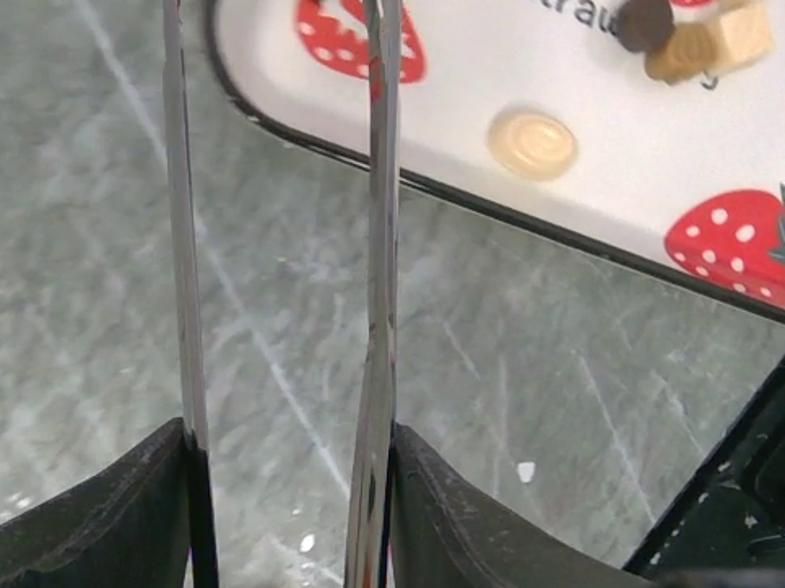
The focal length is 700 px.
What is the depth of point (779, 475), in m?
0.343
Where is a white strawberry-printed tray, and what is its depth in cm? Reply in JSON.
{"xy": [751, 181], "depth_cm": 33.2}
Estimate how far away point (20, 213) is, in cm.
27.5
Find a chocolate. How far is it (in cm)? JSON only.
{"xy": [646, 13], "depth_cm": 30.4}
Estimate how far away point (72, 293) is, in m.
0.281
